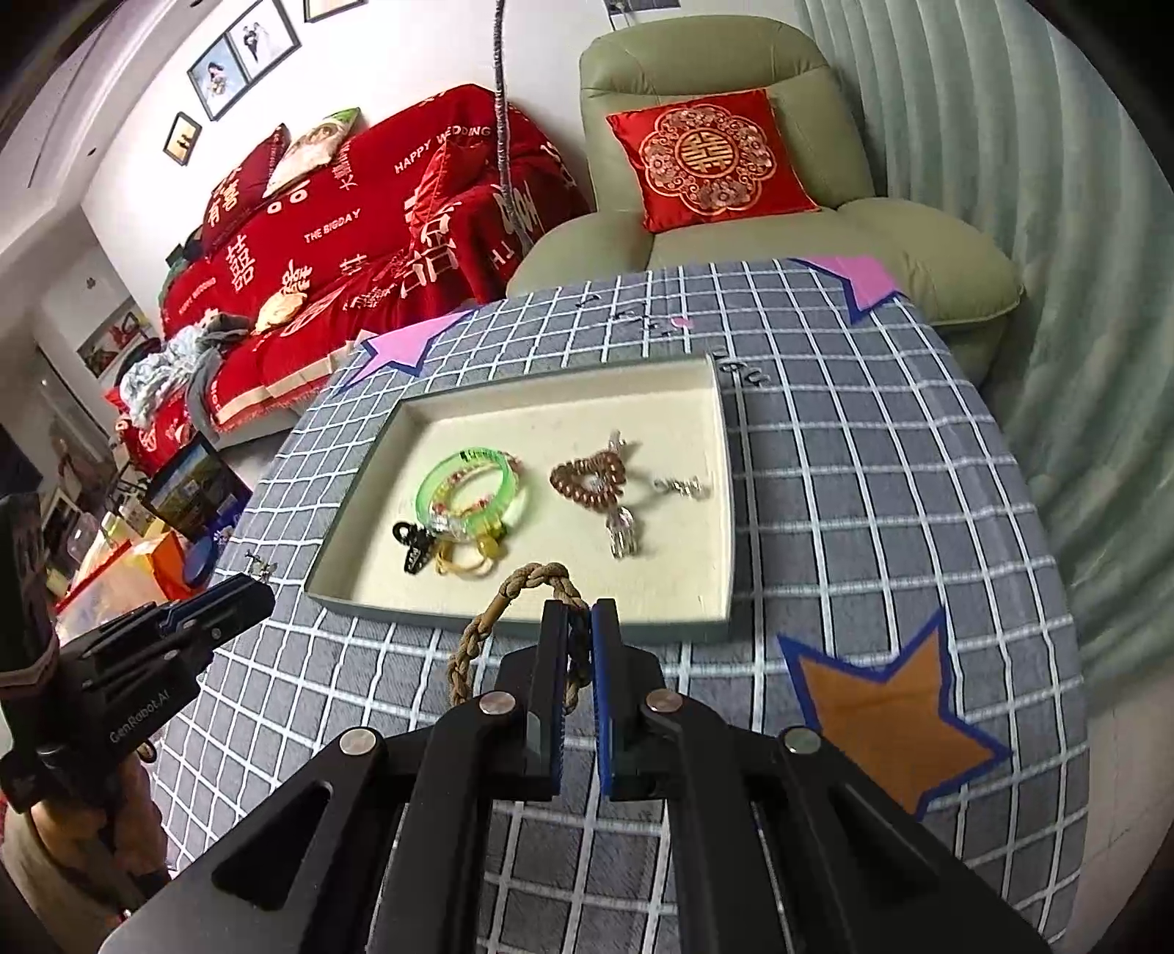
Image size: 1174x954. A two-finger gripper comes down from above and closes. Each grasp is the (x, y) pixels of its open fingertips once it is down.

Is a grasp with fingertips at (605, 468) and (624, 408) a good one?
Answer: No

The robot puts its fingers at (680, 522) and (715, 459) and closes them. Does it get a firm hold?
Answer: No

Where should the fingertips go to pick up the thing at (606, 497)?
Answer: [[547, 473], [649, 503]]

